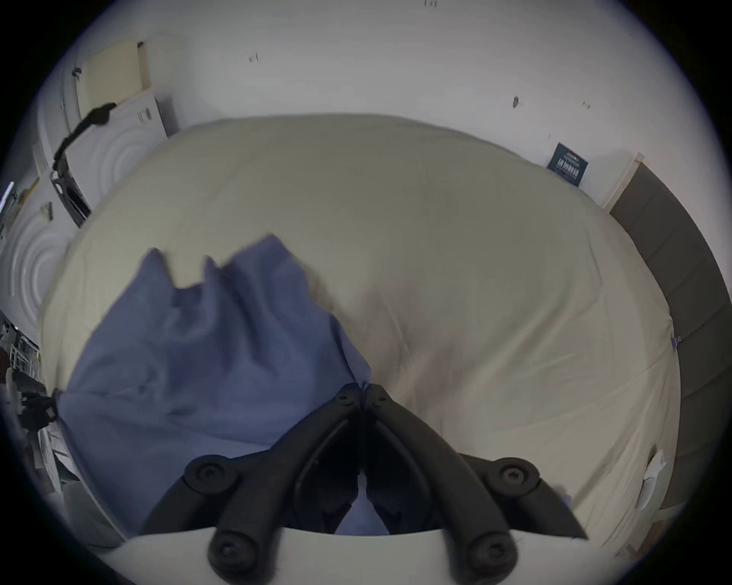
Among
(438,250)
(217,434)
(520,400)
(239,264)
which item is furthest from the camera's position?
(438,250)

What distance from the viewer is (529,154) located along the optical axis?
55.1 centimetres

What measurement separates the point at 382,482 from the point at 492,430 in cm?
12.0

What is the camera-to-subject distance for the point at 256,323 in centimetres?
16.6

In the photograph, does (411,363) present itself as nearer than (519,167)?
Yes

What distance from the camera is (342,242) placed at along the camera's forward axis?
22.1 cm

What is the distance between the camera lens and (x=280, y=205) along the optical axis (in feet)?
0.82

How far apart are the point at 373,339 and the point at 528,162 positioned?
2.493 feet

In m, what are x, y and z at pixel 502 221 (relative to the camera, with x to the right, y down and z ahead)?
(0.199, -0.104, 0.267)

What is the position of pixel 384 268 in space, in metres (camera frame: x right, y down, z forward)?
(0.018, -0.024, 0.208)

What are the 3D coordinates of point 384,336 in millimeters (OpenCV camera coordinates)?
(15, 35, 174)

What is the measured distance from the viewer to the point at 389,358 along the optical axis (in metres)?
0.17

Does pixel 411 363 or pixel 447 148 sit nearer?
pixel 411 363

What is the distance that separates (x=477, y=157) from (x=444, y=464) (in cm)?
56.5

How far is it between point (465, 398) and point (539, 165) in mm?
872

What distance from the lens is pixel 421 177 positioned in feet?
1.00

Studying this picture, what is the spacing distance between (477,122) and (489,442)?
0.88 metres

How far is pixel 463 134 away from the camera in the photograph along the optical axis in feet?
1.69

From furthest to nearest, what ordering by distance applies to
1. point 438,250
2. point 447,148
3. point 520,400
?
point 447,148, point 438,250, point 520,400

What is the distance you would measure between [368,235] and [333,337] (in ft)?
0.40

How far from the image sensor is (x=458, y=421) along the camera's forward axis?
0.463ft

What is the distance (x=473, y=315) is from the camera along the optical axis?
18.7 cm

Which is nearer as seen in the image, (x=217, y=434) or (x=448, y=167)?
(x=217, y=434)
